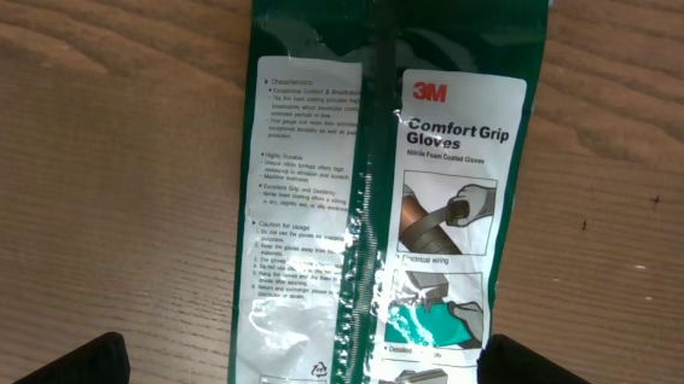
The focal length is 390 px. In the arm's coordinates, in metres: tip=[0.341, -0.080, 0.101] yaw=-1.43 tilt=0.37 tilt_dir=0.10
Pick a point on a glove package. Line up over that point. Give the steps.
Glove package: at (392, 82)
Going straight down, the gripper lands at: (295, 269)
Offset right in the image ≈ 0.044 m
Offset up in the image ≈ 0.089 m
Image right, in the arm's axes = (cos(yaw), sin(yaw)) = (cos(-1.43), sin(-1.43)) = (0.140, -0.990)
Image up, in the arm's axes = (-sin(yaw), cos(yaw)) = (0.990, 0.140)
Move = offset right × image right + offset up × image up = 0.044 × (0.140, -0.990) + 0.089 × (0.990, 0.140) = (0.094, -0.031) m
Goal = tip + move = (0.341, -0.080) + (0.094, -0.031) = (0.435, -0.111) m
Distance to move = √(0.094² + (-0.031)²) = 0.099 m
Lined up already (within 0.02 m)? 0.099 ≥ 0.02, so no
